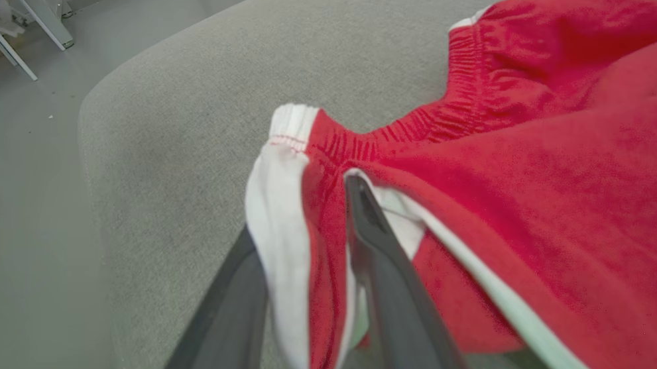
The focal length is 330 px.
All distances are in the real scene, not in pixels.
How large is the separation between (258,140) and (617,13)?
19.9 cm

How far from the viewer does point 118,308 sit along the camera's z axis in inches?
5.95

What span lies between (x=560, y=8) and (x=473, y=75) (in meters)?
0.053

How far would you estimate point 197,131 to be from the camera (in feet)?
0.714

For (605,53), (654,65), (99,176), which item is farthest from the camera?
(99,176)

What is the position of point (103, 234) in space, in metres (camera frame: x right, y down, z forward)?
(-0.129, 0.028, 0.182)

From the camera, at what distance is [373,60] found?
23.1cm

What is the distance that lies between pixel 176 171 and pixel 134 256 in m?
0.056

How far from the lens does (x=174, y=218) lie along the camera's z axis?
6.95 inches

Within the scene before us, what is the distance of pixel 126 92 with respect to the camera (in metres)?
0.267

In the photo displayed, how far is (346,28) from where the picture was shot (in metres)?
0.272

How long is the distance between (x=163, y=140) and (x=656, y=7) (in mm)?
289

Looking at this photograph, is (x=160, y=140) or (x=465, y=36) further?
(x=160, y=140)

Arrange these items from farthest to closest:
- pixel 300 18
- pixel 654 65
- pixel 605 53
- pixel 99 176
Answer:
pixel 300 18 > pixel 99 176 > pixel 605 53 > pixel 654 65

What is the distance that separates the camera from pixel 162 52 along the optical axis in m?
0.303

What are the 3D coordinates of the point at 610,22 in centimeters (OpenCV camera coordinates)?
(13.9, -8.0, 15.3)

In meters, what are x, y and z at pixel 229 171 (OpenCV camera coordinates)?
(-0.058, -0.008, 0.188)

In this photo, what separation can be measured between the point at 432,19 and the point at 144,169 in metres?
0.248

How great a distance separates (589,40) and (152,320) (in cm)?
24.8

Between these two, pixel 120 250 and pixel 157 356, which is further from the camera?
pixel 120 250

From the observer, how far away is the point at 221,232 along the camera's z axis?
16.4cm

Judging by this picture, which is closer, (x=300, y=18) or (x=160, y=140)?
(x=160, y=140)

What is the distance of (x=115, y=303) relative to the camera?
155 millimetres
